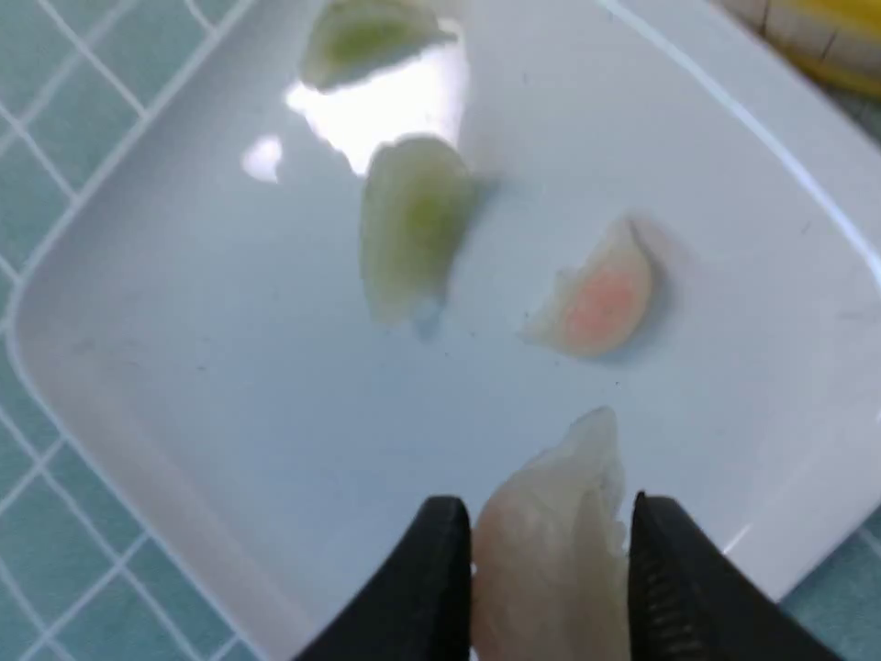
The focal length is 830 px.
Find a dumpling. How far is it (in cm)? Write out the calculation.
Location: (583, 324)
Edge pixels: (565, 353), (635, 239)
Apparent span = sqrt((635 - 565)^2 + (353 - 239)^2) = 134 px
Physical span: about 4.3 cm
Distance = focal length * physical span / apparent span = 830 * 4.3 / 134 = 26.6 cm
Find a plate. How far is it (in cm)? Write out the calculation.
Location: (273, 419)
Edge pixels: (206, 64), (782, 594)
Apparent span = sqrt((782 - 206)^2 + (594 - 64)^2) = 783 px
Physical span: about 25.8 cm
Distance = focal length * physical span / apparent span = 830 * 25.8 / 783 = 27.3 cm
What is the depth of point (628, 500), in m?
0.267
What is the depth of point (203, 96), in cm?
29.2
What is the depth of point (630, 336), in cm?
26.7
